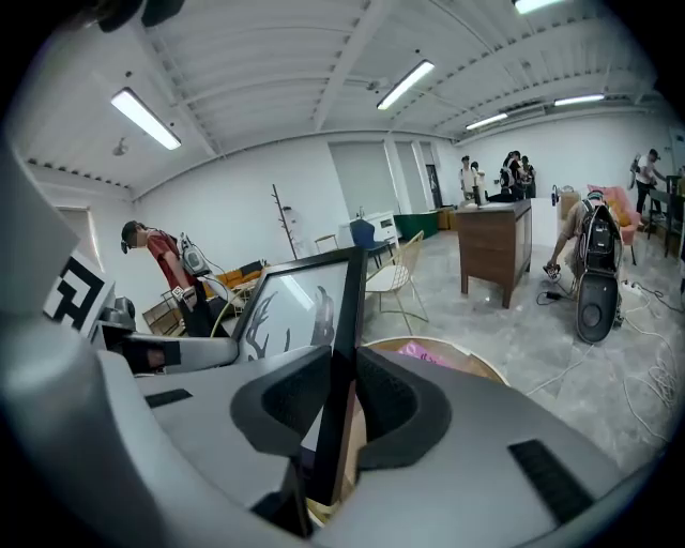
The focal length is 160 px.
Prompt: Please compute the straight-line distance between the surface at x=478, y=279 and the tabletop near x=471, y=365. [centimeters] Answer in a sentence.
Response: The distance from the surface at x=478, y=279 to the tabletop near x=471, y=365 is 146 centimetres.

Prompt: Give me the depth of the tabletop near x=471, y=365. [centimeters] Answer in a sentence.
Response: The photo places the tabletop near x=471, y=365 at a depth of 36 centimetres.

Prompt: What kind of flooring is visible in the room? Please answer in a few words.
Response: Glossy grey, marble-like flooring

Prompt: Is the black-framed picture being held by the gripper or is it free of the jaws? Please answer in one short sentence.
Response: The black-framed picture is held between the jaws of the gripper.

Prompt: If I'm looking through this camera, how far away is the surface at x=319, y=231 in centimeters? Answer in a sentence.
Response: Relative to the camera, the surface at x=319, y=231 sits at a depth of 313 centimetres.

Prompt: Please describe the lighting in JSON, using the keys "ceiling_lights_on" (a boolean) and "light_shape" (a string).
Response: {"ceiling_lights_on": true, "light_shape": "long and narrow"}

